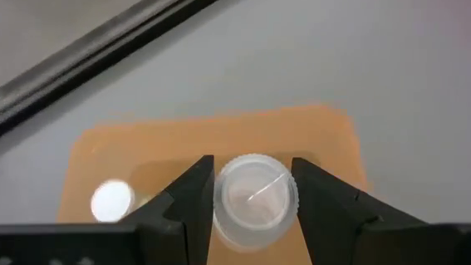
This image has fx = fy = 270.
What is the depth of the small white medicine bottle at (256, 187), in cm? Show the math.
True span ≈ 3.5 cm
Opposite edges: (256, 154), (256, 249)
Span in pixels = 249 - 154 = 95 px
Depth = focal length × true span / span in pixels = 270 × 3.5 / 95 = 9.9 cm
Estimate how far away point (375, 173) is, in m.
0.22
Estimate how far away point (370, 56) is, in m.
0.26
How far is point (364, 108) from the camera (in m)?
0.24
